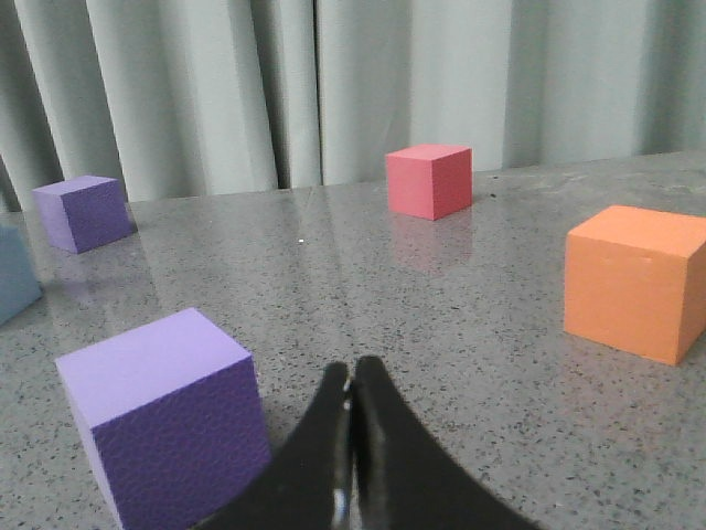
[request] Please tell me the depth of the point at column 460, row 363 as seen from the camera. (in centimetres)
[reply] About 30.1cm.
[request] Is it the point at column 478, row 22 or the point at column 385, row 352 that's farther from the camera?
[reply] That's the point at column 478, row 22.
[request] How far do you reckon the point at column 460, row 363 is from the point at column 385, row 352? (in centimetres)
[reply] roughly 4.4cm
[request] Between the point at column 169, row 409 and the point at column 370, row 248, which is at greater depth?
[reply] That would be the point at column 370, row 248.
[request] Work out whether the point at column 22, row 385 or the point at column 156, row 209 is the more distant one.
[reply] I think the point at column 156, row 209.
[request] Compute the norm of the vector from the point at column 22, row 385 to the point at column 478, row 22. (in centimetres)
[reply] It's about 57.9cm.
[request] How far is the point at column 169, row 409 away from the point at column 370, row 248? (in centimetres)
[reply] Close to 29.8cm.
